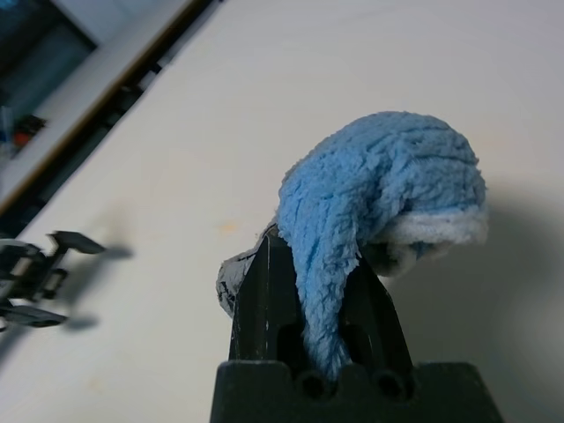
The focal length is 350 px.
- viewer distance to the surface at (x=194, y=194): 386 mm.
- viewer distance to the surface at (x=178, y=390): 236 mm.
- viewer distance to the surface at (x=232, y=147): 396 mm.
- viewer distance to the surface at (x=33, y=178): 1135 mm.
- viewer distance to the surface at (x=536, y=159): 181 mm.
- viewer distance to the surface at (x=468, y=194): 92 mm.
